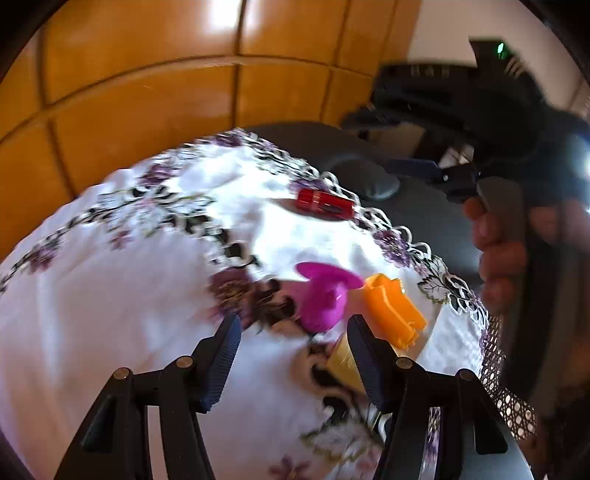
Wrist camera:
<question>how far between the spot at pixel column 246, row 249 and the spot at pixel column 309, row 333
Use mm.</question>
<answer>98 millimetres.</answer>
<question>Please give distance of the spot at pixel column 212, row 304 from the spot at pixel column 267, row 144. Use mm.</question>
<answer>304 millimetres.</answer>
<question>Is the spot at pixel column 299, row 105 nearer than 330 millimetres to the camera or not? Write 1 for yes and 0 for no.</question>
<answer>0</answer>
